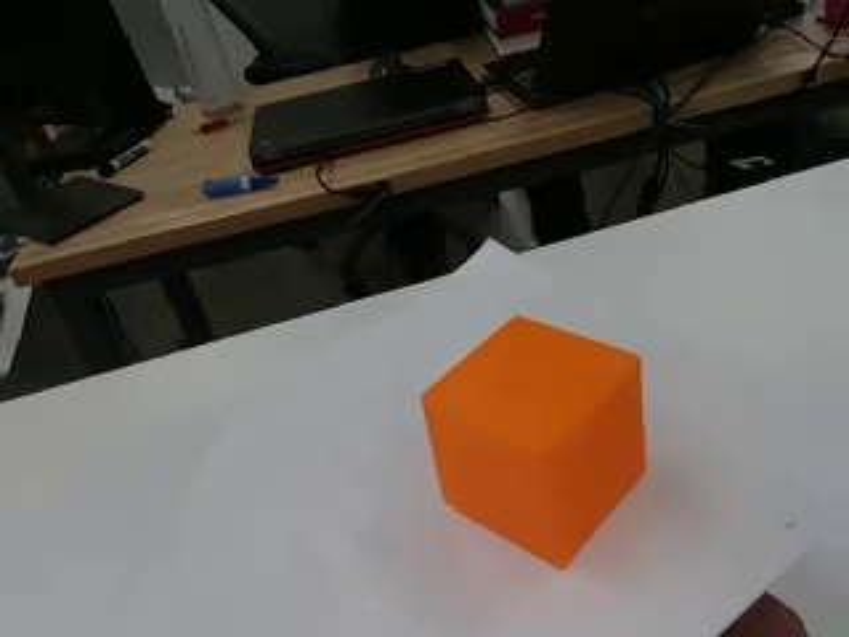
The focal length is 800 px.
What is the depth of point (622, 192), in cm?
209.0
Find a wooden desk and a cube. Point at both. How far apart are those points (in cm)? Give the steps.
Wooden desk: pixel (195, 187), depth ≈ 122.2 cm
Cube: pixel (537, 436), depth ≈ 23.4 cm
Difference across the image ≈ 44.9 cm
Depth difference = 122.2 − 23.4 = 98.8 cm
Distance = √(difference across the image² + depth difference²) = √(44.9² + 98.8²) = 108.5 cm
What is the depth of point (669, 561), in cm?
24.1
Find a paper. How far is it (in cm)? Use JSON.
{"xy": [240, 505], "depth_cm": 30.3}
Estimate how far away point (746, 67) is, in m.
1.150
